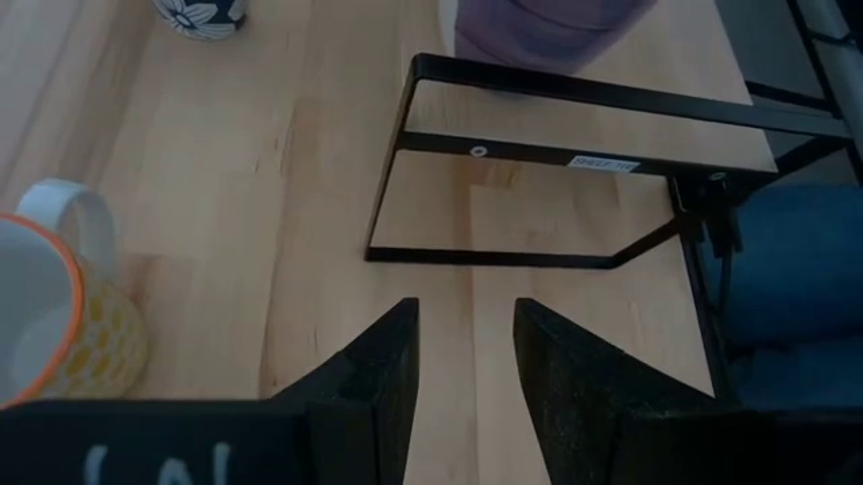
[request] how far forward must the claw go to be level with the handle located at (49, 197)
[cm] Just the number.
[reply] 8.3
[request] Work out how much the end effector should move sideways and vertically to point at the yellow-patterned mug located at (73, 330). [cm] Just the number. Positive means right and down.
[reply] [-14.3, +2.8]
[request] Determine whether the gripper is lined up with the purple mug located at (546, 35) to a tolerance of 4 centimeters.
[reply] No.
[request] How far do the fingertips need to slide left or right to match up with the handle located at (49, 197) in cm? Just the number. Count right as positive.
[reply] -17.5
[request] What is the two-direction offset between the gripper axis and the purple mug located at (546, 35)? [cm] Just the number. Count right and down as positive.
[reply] [+2.9, -7.3]
